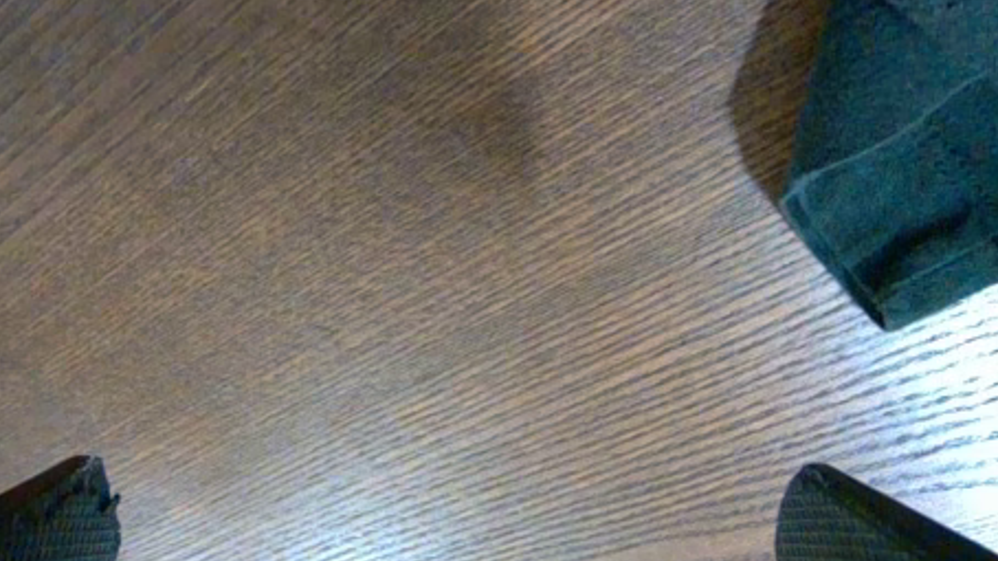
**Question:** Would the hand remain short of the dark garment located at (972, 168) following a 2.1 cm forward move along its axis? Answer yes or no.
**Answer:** yes

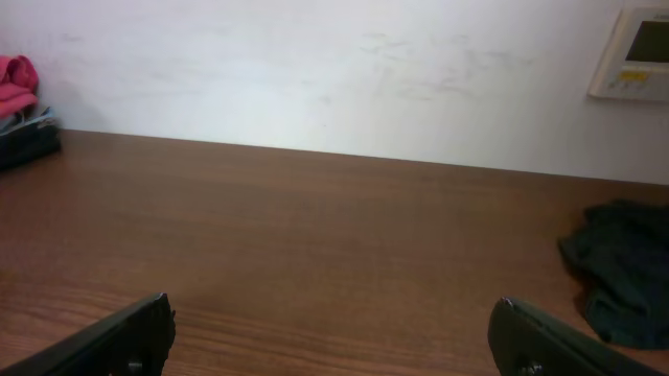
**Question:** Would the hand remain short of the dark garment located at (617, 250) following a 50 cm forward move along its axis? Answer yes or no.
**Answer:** no

